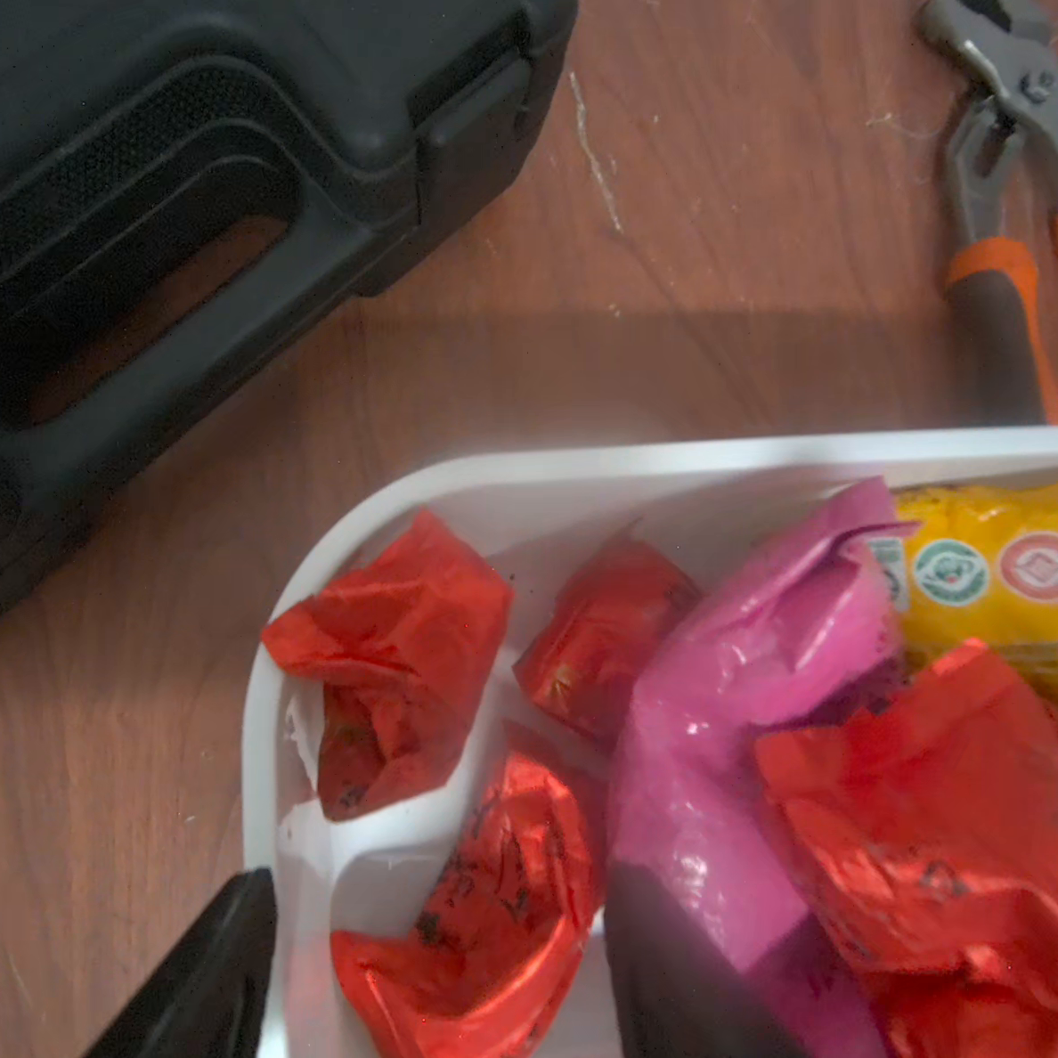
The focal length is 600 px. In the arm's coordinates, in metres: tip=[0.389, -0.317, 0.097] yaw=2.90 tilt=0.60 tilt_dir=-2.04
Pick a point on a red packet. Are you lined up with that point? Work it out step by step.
Red packet: at (395, 636)
Where the gripper would land, going straight down: (406, 767)
Gap right in the image ~ -0.008 m
Gap up in the image ~ 0.036 m
Image right, in the arm's axes = (cos(yaw), sin(yaw)) = (cos(2.90), sin(2.90)) = (-0.971, 0.239)
Image up, in the arm's axes = (-sin(yaw), cos(yaw)) = (-0.239, -0.971)
Move = gap right * image right + gap up * image up = -0.008 * (-0.971, 0.239) + 0.036 * (-0.239, -0.971) = (-0.001, -0.037) m
Target = tip + move = (0.389, -0.317) + (-0.001, -0.037) = (0.388, -0.354) m
Distance to move = sqrt((-0.001)**2 + (-0.037)**2) = 0.037 m
Lined up (within 0.02 m)? 0.037 >= 0.02, so no
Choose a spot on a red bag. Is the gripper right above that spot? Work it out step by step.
Red bag: at (454, 992)
Where the gripper would land, going straight down: (406, 767)
Gap right in the image ~ 0.009 m
Gap up in the image ~ -0.041 m
Image right, in the arm's axes = (cos(yaw), sin(yaw)) = (cos(2.90), sin(2.90)) = (-0.971, 0.239)
Image up, in the arm's axes = (-sin(yaw), cos(yaw)) = (-0.239, -0.971)
Move = gap right * image right + gap up * image up = 0.009 * (-0.971, 0.239) + (-0.041) * (-0.239, -0.971) = (0.001, 0.042) m
Target = tip + move = (0.389, -0.317) + (0.001, 0.042) = (0.390, -0.275) m
Distance to move = sqrt(0.001**2 + 0.042**2) = 0.042 m
Lined up (within 0.02 m)? 0.042 >= 0.02, so no
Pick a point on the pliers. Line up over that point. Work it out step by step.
Pliers: at (1024, 109)
Where the gripper would land, going straight down: (406, 767)
Gap right in the image ~ 0.214 m
Gap up in the image ~ 0.204 m
Image right, in the arm's axes = (cos(yaw), sin(yaw)) = (cos(2.90), sin(2.90)) = (-0.971, 0.239)
Image up, in the arm's axes = (-sin(yaw), cos(yaw)) = (-0.239, -0.971)
Move = gap right * image right + gap up * image up = 0.214 * (-0.971, 0.239) + 0.204 * (-0.239, -0.971) = (-0.257, -0.147) m
Target = tip + move = (0.389, -0.317) + (-0.257, -0.147) = (0.132, -0.464) m
Distance to move = sqrt((-0.257)**2 + (-0.147)**2) = 0.296 m
Already lined up (within 0.02 m)? 0.296 >= 0.02, so no
